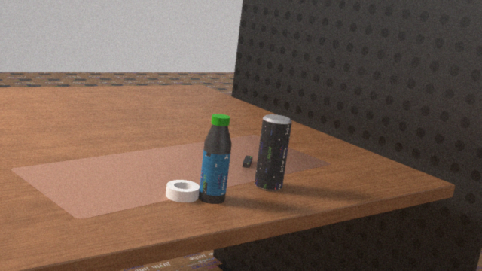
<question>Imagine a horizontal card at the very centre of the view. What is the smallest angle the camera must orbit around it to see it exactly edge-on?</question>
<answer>15 deg</answer>
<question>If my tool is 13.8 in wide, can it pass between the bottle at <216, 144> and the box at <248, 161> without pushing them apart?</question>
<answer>no</answer>
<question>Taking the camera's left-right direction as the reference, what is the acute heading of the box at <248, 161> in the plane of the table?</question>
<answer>83 deg</answer>
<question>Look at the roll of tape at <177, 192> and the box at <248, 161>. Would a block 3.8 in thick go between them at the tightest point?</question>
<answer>yes</answer>
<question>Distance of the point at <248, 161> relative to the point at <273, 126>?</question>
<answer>7.0 in</answer>
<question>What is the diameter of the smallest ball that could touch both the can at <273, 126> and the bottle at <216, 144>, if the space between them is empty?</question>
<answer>3.4 in</answer>
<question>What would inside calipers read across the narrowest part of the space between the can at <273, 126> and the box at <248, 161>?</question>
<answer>3.0 in</answer>
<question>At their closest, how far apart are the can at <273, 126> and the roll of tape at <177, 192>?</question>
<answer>4.9 in</answer>
